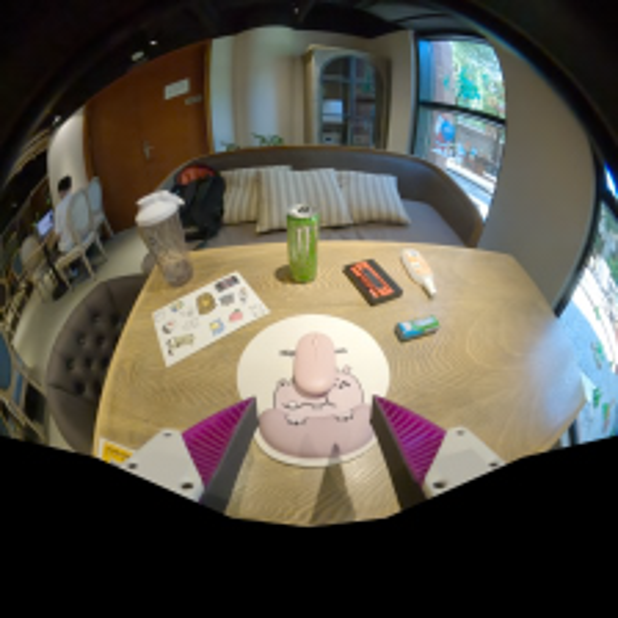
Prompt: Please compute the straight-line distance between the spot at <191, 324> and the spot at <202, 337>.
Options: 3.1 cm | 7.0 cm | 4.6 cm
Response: 4.6 cm

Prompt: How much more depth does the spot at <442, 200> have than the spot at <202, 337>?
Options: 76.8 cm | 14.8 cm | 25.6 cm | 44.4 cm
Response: 76.8 cm

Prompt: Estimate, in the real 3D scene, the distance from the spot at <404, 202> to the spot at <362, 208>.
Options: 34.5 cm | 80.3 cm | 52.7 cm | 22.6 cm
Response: 34.5 cm

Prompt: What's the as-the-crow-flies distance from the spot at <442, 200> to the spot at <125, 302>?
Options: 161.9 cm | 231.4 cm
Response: 161.9 cm

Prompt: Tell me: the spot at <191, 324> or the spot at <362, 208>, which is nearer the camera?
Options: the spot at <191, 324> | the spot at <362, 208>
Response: the spot at <191, 324>

